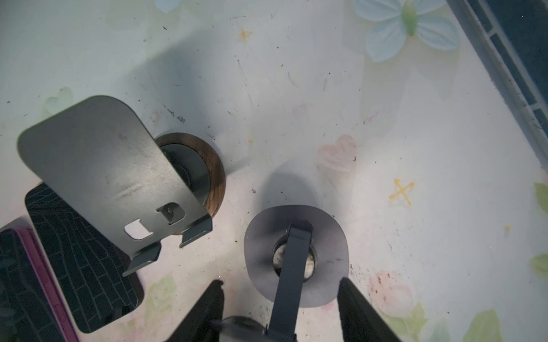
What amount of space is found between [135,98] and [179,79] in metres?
0.051

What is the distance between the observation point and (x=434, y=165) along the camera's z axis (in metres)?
0.182

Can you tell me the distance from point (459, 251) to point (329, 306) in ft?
0.424

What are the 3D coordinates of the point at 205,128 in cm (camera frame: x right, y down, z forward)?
(-7.5, -4.8, 19.6)

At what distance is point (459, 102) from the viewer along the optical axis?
0.182 m

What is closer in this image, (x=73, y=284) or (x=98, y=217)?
(x=98, y=217)

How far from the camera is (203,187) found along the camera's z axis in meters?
0.182

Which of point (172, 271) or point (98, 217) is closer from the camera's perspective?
point (98, 217)

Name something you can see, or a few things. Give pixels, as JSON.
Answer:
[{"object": "purple-based stand", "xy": [326, 251]}]

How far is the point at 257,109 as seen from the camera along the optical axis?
0.634 ft

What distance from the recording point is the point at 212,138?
0.195 metres

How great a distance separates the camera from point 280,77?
0.193 metres

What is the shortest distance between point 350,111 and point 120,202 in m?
0.201

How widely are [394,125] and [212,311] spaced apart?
0.656 ft

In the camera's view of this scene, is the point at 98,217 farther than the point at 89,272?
No

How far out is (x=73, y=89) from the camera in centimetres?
20.7

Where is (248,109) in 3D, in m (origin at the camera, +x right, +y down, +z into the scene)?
(-0.030, -0.065, 0.194)

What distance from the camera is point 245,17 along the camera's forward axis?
0.647 feet
